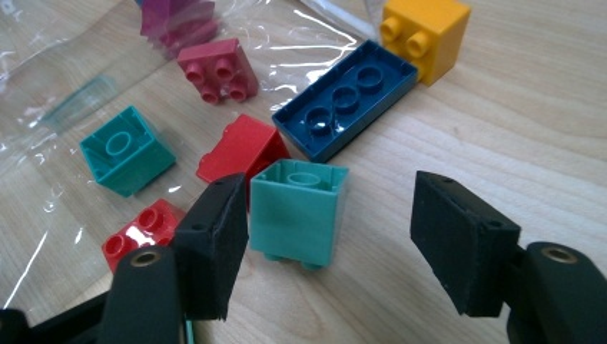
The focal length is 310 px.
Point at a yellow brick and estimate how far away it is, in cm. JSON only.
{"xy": [423, 29], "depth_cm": 12.8}
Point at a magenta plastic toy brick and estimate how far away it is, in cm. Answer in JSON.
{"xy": [214, 62], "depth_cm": 14.9}
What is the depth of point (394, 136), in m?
0.143
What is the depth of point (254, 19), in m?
0.201
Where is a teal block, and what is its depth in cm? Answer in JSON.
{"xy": [129, 155], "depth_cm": 14.7}
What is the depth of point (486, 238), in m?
0.065
